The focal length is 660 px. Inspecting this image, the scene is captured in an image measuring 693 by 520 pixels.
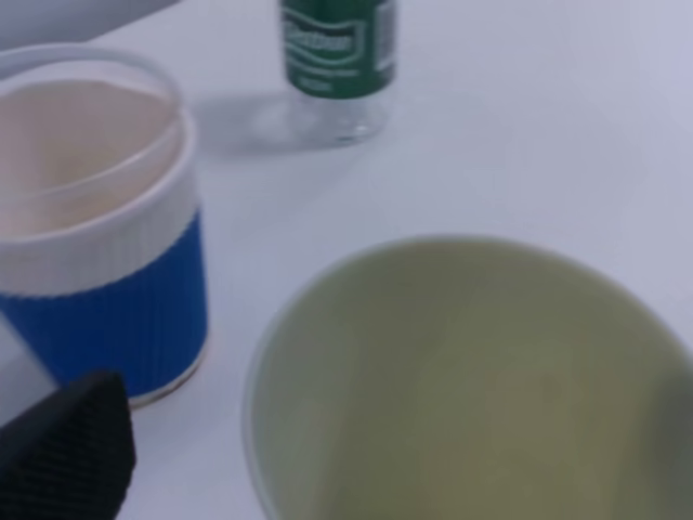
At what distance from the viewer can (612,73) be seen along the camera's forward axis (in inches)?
17.06

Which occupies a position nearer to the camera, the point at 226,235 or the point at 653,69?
the point at 226,235

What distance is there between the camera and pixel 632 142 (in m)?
0.39

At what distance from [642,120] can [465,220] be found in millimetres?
142

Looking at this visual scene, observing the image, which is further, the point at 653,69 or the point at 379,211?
the point at 653,69

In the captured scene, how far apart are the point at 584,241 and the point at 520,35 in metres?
0.19

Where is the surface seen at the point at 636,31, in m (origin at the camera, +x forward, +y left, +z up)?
(0.464, -0.203, 0.156)

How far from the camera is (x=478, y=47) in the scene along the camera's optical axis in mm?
454

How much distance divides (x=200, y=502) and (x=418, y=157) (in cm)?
22.1

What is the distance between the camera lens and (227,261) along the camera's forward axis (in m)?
0.33

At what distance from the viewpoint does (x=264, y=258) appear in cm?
33.2

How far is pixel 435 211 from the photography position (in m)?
0.36

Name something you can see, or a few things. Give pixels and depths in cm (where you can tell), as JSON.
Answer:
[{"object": "bottle", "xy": [337, 60], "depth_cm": 36.1}, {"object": "pale green cup", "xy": [467, 378]}, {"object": "blue sleeve", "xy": [135, 323]}]

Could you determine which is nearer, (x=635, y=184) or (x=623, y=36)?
(x=635, y=184)

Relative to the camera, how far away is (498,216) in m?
0.35

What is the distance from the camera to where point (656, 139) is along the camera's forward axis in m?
0.39

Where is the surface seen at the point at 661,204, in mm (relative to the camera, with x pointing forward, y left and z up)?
(357, -169, 28)

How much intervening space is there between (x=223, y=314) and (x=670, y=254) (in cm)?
22.5
